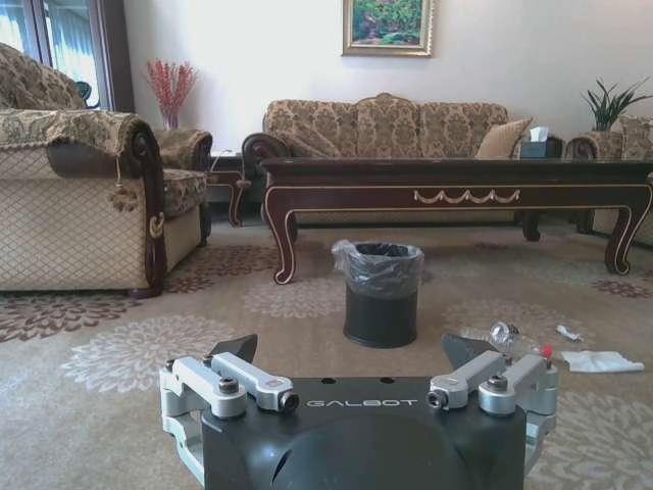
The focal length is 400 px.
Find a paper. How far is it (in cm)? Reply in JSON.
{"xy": [586, 361], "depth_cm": 104.3}
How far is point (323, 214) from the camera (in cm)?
275.7
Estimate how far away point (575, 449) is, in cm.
74.9
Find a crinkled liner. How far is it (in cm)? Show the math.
Position in the image: (384, 271)
Opposite edges: (335, 267), (420, 273)
Size in pixels = √((420 - 335)² + (273 - 267)²) = 85 px
True size ≈ 24.8 cm
Depth = focal length × true size / size in pixels = 400 × 24.8 / 85 = 116.7 cm
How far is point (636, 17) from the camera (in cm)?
353.3
